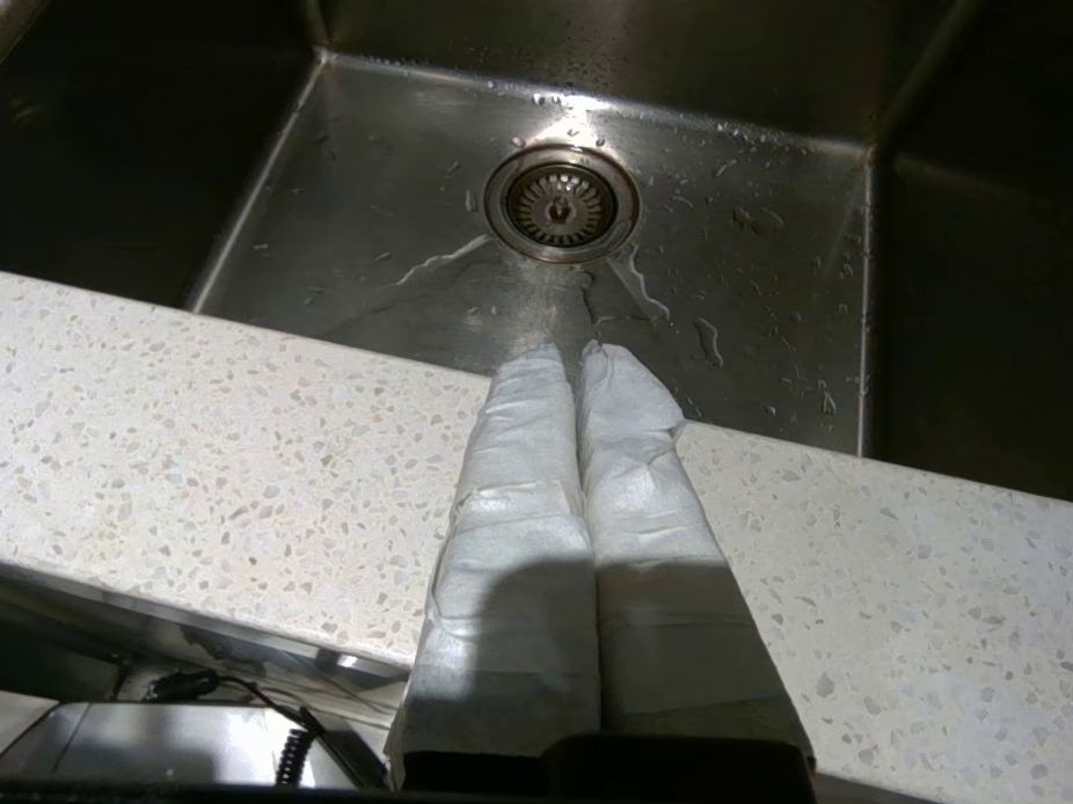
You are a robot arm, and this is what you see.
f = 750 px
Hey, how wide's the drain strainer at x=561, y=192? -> Around 12.2 cm across.
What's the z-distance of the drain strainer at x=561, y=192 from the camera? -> The depth is 61.4 cm.
